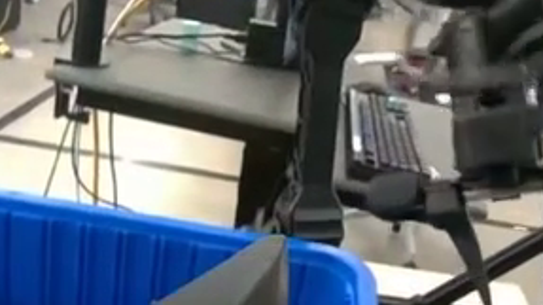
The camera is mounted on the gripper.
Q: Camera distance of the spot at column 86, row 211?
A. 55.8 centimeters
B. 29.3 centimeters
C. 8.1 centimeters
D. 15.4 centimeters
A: A. 55.8 centimeters
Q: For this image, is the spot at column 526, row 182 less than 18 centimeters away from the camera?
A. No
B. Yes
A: A. No
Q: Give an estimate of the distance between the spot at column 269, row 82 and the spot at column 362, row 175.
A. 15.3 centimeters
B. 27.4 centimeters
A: B. 27.4 centimeters
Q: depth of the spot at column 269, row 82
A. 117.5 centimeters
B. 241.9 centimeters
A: A. 117.5 centimeters
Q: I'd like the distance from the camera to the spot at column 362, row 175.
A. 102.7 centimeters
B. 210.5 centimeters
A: A. 102.7 centimeters
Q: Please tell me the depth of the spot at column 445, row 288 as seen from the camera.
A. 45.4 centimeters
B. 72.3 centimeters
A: B. 72.3 centimeters
